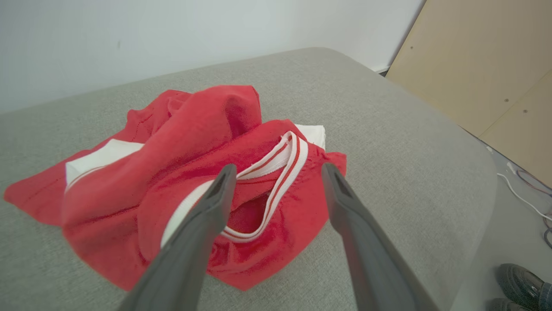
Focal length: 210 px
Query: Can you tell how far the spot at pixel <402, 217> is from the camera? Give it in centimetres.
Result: about 24.9 centimetres
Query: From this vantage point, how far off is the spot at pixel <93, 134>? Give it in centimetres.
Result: about 22.7 centimetres
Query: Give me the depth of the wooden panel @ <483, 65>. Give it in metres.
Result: about 0.866 metres
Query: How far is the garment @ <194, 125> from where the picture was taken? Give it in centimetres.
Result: about 12.9 centimetres
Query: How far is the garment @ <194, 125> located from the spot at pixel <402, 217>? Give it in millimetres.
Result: about 250 millimetres
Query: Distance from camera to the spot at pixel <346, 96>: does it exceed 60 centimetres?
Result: no
